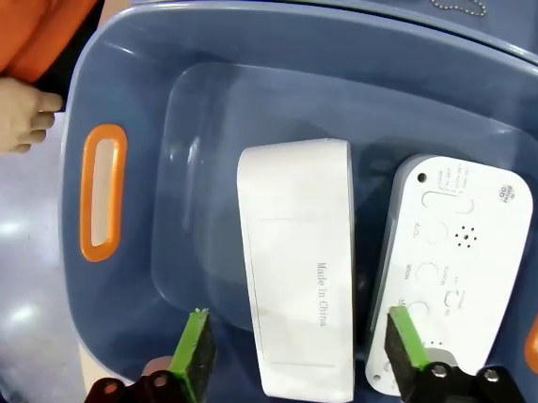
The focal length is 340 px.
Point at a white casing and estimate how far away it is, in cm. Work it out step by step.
Location: (295, 194)
Endpoints: (246, 276), (352, 269)
Apparent size = sqrt((352 - 246)^2 + (276 - 269)^2) = 106 px
Physical size ≈ 4.7 cm
Depth = focal length * physical size / apparent size = 340 * 4.7 / 106 = 15.1 cm
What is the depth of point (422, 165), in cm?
14.7
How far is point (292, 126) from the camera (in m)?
0.203
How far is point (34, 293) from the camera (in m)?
1.469
